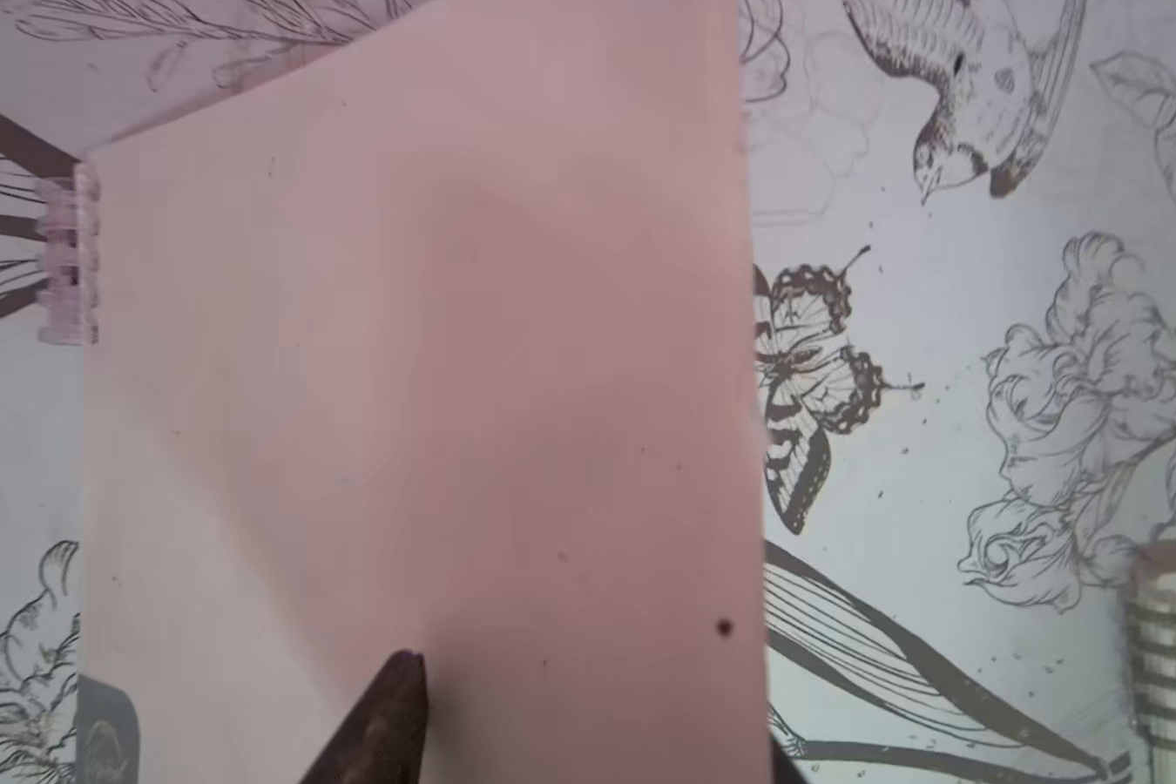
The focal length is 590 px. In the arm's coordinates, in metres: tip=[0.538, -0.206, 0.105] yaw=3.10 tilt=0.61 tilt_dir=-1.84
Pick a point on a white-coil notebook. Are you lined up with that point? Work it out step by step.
White-coil notebook: pixel (70, 260)
Spot straight below the gripper: (514, 567)
Gap right in the image ≈ -0.130 m
Gap up in the image ≈ 0.086 m
Image right, in the arm's axes = (cos(yaw), sin(yaw)) = (cos(3.10), sin(3.10)) = (-0.999, 0.042)
Image up, in the arm's axes = (-sin(yaw), cos(yaw)) = (-0.042, -0.999)
Move = gap right * image right + gap up * image up = -0.130 * (-0.999, 0.042) + 0.086 * (-0.042, -0.999) = (0.126, -0.091) m
New position = tip + move = (0.538, -0.206) + (0.126, -0.091) = (0.664, -0.297) m
Distance to move = sqrt(0.126^2 + (-0.091)^2) = 0.155 m
Lined up (within 0.02 m)? 0.155 >= 0.02, so no
